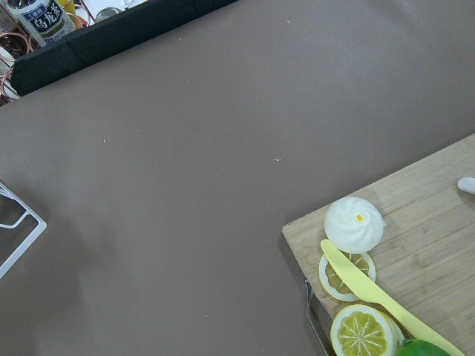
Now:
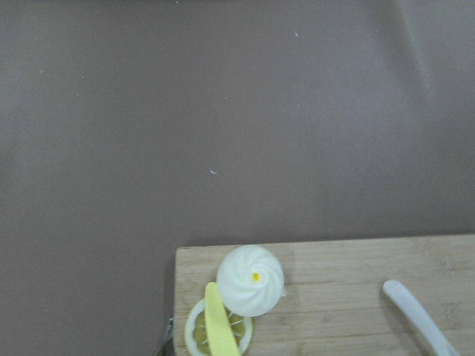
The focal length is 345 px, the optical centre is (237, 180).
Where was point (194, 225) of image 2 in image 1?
[285, 205]
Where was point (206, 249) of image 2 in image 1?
[305, 217]
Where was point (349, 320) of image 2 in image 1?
[444, 223]
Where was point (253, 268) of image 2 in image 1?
[354, 212]
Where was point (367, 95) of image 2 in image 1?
[369, 44]
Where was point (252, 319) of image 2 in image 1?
[368, 253]
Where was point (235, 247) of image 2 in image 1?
[328, 206]
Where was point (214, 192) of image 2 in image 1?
[287, 173]
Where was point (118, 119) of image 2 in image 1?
[184, 151]
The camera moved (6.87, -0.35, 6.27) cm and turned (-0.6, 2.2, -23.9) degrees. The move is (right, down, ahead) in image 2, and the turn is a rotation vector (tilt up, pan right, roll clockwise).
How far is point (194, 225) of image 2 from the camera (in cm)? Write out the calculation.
In image 1: (285, 205)
Lens distortion: small
With the camera's turn undone = (285, 205) rotated by (0.6, -2.2, 23.9) degrees = (258, 216)
Disparity in x = 258 - 194 = 64 px
Pixels from centre = 258 - 237 = 21 px
Depth = (focal length × move right - pixels from centre × move ahead) / disparity = (345 × 6.87 - 21 × 6.27) / 64 = (2370.15 - 131.67) / 64 = 2238.48 / 64 = 35.0 cm
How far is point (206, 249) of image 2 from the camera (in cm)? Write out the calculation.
In image 1: (305, 217)
Lens distortion: small
With the camera's turn undone = (305, 217) rotated by (0.6, -2.2, 23.9) degrees = (272, 235)
Disparity in x = 272 - 206 = 66 px
Pixels from centre = 272 - 237 = 35 px
Depth = (focal length × move right - pixels from centre × move ahead) / disparity = (345 × 6.87 - 35 × 6.27) / 66 = (2370.15 - 219.45) / 66 = 2150.7 / 66 = 32.6 cm
